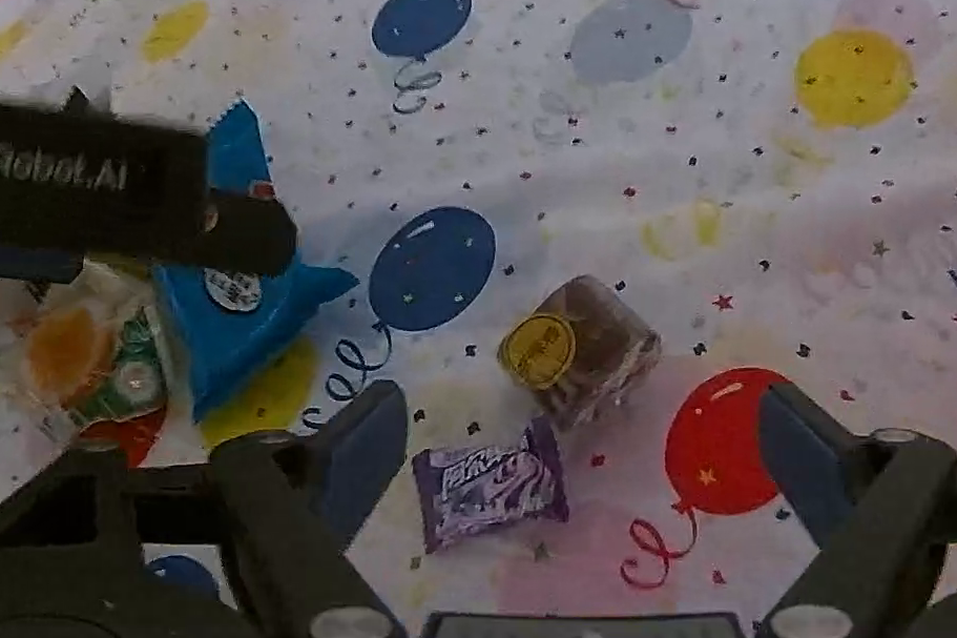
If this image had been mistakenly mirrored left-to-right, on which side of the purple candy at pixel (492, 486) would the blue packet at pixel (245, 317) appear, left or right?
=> right
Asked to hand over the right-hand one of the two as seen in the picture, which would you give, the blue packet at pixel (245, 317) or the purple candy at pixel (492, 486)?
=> the purple candy
